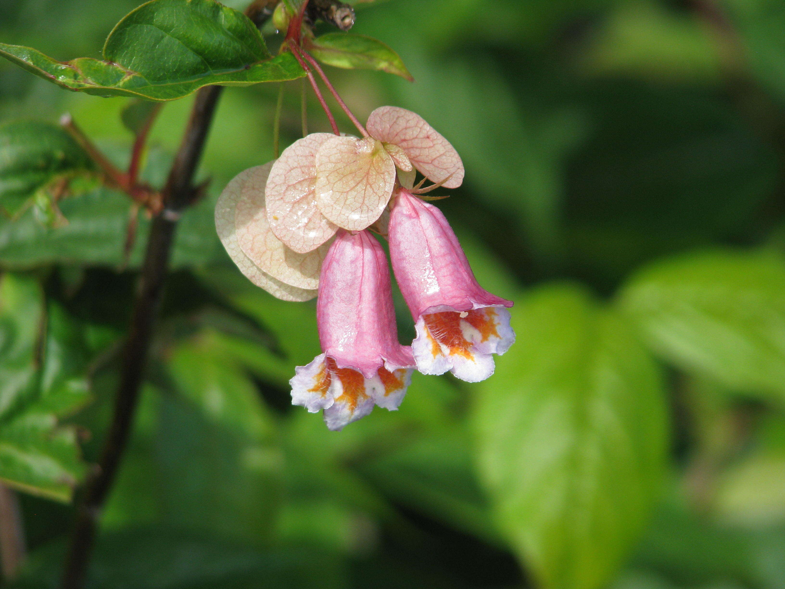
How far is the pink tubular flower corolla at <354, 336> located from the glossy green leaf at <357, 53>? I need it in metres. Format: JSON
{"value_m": 0.052}
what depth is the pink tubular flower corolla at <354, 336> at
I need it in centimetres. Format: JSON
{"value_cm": 19.5}
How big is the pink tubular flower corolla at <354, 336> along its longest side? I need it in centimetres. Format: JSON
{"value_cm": 3.5}
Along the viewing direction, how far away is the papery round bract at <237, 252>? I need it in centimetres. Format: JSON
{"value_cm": 20.5}
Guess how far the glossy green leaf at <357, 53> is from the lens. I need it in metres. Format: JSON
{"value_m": 0.194}
